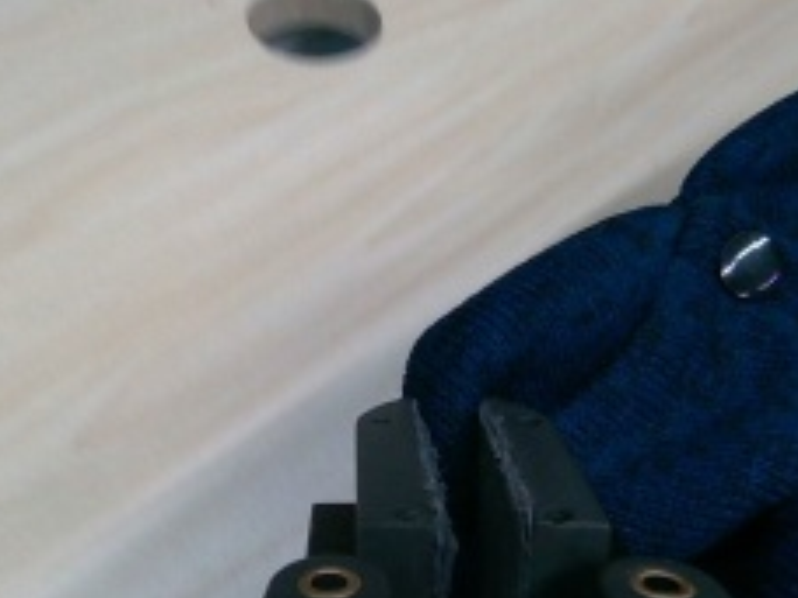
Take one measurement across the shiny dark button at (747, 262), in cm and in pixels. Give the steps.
Actual size ≈ 1.1 cm
Endpoints: (728, 243), (770, 285)
Size in pixels = √((770 - 728)² + (285 - 243)²) = 59 px
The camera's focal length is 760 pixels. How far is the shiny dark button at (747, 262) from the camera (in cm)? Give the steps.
Distance from the camera = focal length × actual size / size in pixels = 760 × 1.1 / 59 = 14.2 cm
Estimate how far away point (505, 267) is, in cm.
22.9
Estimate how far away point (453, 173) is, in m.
0.246
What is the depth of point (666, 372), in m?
0.120
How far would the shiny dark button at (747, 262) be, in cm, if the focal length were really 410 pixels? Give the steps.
Distance from the camera = focal length × actual size / size in pixels = 410 × 1.1 / 59 = 7.6 cm
